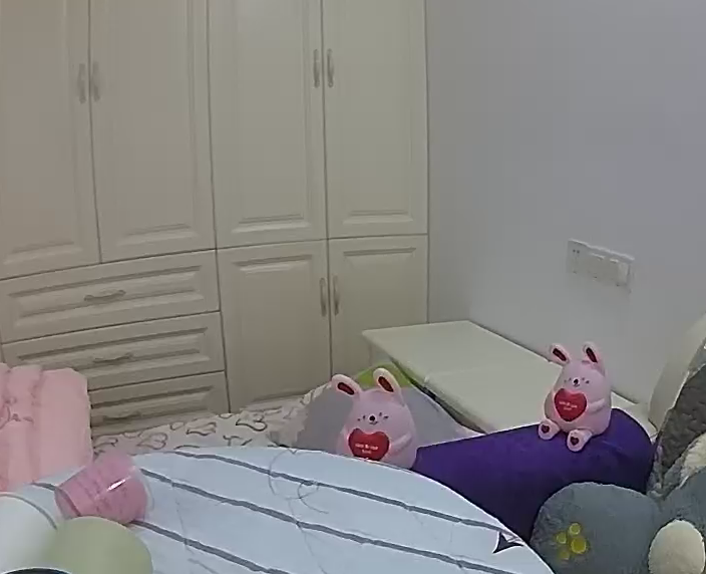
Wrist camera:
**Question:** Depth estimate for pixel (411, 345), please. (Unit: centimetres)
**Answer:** 183.8cm

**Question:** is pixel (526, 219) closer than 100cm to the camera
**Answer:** no

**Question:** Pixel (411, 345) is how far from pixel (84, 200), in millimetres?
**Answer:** 1162mm

